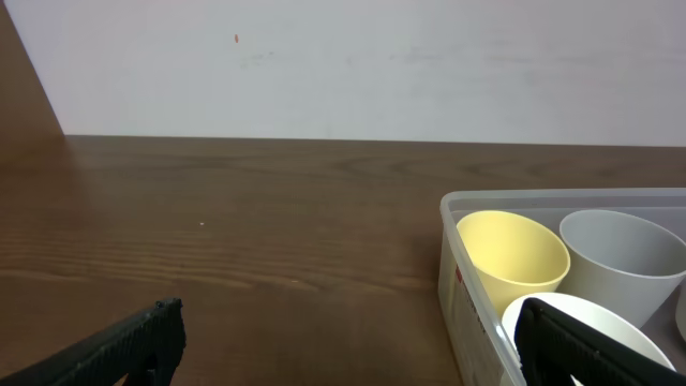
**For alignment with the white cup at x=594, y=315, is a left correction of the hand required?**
No

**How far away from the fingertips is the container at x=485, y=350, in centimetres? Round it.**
That's about 12 cm.

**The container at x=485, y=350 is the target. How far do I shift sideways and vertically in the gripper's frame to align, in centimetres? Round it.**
Move 7 cm right and 8 cm down.

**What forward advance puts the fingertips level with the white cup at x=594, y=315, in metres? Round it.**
0.07 m more.

